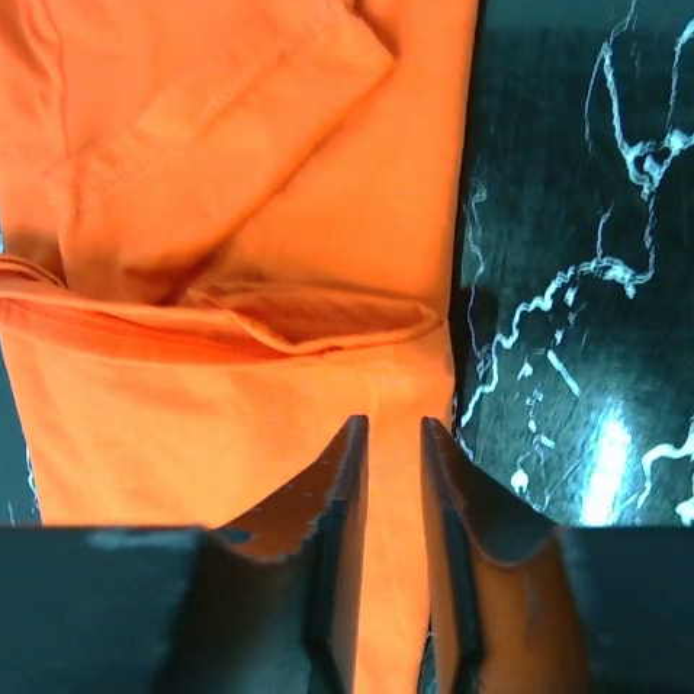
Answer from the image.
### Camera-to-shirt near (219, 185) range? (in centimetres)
19.9 centimetres

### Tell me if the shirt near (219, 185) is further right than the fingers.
No

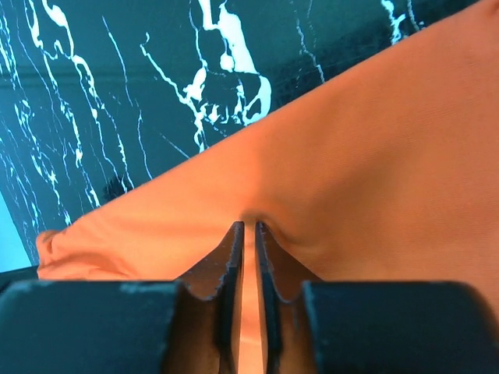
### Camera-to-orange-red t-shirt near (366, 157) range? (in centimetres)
10.2 centimetres

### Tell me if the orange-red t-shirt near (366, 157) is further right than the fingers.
Yes

